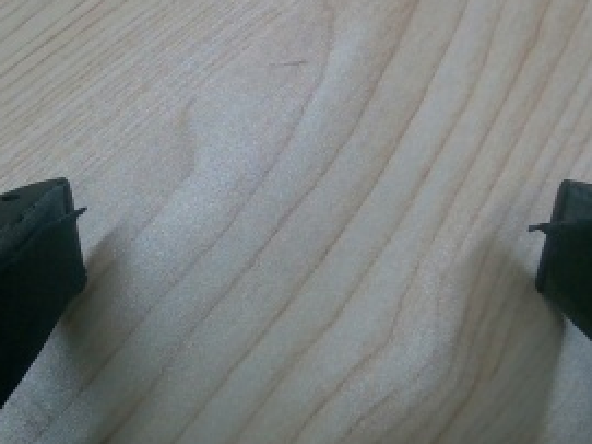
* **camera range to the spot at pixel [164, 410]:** 0.092 meters
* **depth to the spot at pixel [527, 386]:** 0.097 meters
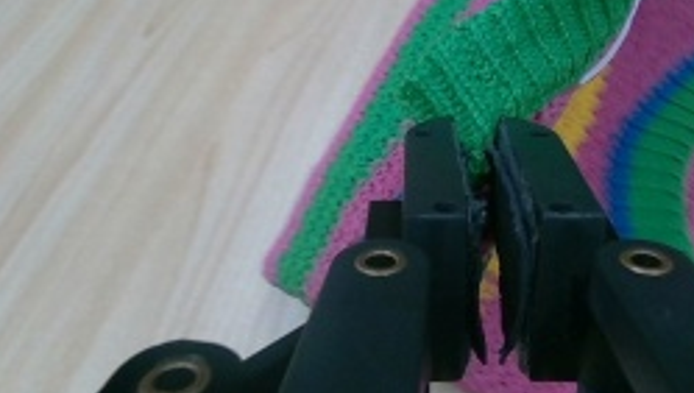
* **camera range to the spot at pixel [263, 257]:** 0.206 meters
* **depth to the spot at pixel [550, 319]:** 0.080 meters
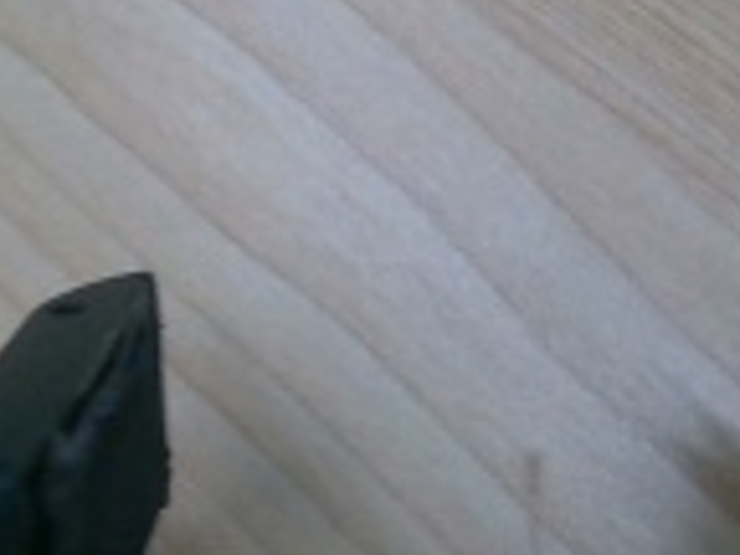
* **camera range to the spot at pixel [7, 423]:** 0.069 meters
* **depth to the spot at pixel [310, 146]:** 0.131 meters
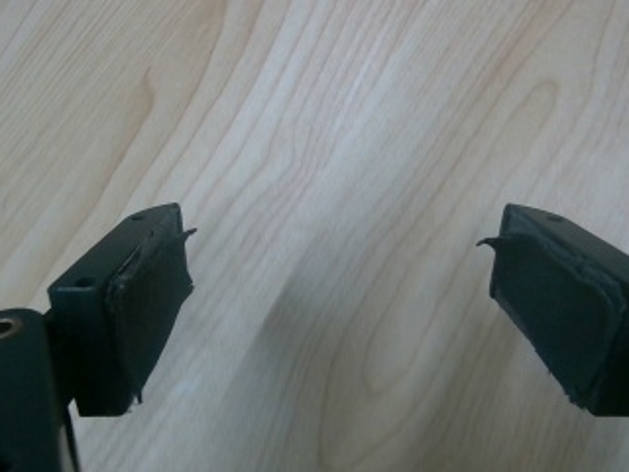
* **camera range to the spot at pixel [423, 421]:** 0.118 meters
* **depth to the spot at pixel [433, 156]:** 0.136 meters
